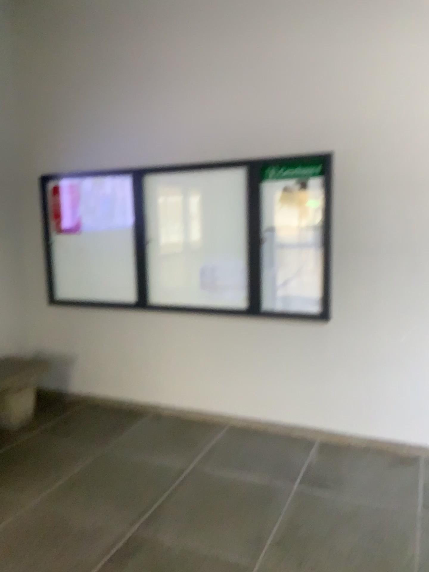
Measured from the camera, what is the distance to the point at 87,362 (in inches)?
169

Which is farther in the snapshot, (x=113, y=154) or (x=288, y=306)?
(x=113, y=154)

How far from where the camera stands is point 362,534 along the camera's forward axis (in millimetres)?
2395

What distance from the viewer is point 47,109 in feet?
13.5

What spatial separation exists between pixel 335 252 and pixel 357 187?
0.45 m

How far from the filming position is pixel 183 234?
12.3 ft

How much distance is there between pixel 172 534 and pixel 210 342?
1.58 m

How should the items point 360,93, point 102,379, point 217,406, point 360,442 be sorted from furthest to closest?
point 102,379, point 217,406, point 360,442, point 360,93

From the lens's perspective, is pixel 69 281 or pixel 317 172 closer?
pixel 317 172

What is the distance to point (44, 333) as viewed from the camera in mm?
4438

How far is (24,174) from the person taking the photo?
4.22 metres

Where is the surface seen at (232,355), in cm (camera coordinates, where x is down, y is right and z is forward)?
(58, 14, 371)

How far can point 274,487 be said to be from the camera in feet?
9.19

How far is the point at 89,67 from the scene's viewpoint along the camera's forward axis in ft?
12.8

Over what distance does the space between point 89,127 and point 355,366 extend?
2.80 meters

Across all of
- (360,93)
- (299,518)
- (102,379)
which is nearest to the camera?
(299,518)

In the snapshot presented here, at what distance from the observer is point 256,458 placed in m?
3.14

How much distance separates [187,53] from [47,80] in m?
1.34

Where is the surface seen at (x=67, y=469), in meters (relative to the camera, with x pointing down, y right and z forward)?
(1.20, -0.93, 3.06)

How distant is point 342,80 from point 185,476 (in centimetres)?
268

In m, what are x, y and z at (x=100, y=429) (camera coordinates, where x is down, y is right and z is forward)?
(1.13, -0.85, 3.64)

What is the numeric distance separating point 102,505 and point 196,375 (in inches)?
53.9

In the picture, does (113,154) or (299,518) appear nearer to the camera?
(299,518)
